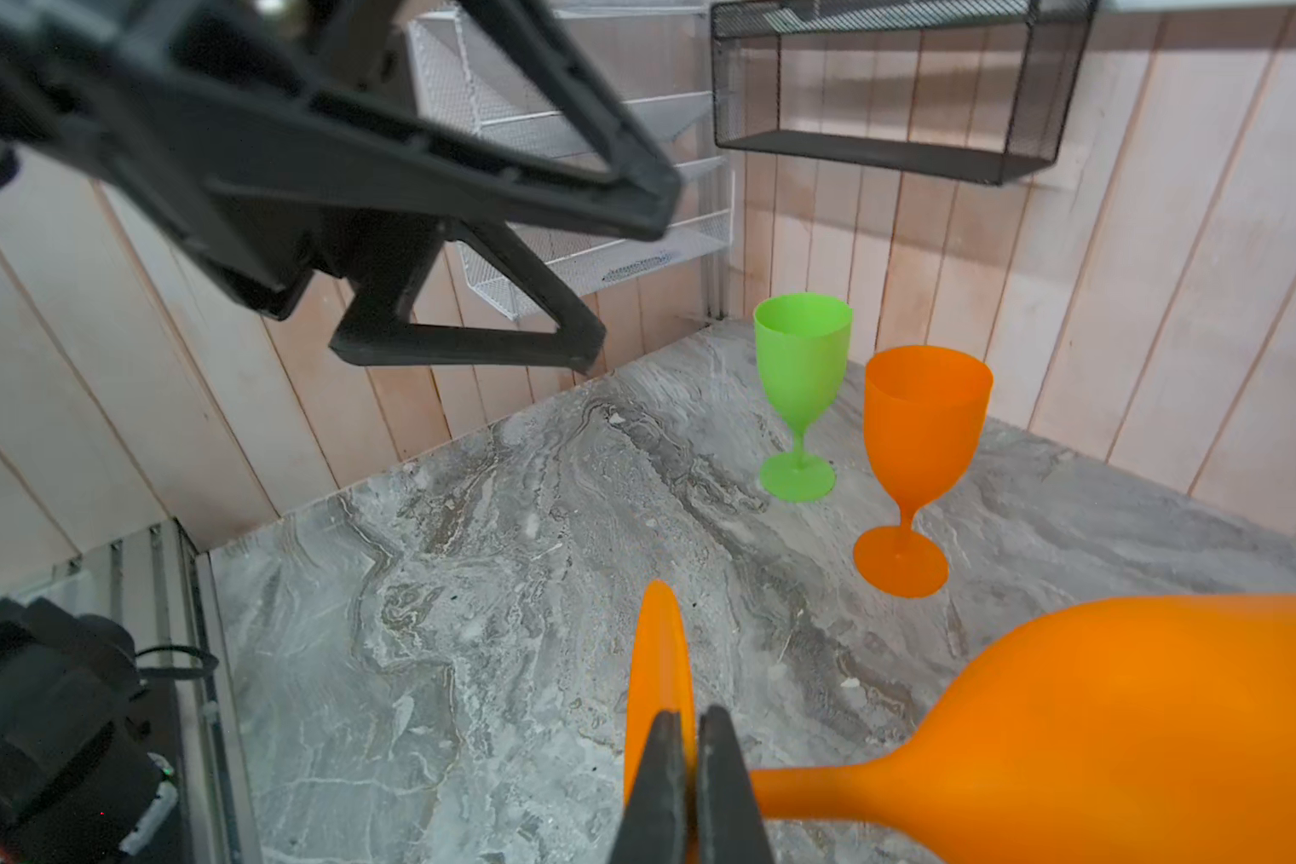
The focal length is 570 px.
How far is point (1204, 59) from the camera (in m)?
0.449
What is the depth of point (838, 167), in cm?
72.0
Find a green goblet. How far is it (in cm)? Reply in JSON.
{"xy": [803, 372], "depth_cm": 47.1}
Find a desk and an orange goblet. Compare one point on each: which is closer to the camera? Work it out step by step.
Desk: at (486, 623), depth ≈ 45.0 cm
Orange goblet: at (924, 436), depth ≈ 37.2 cm
Comparison: 37.2 < 45.0
Closer: orange goblet
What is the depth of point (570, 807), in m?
0.339
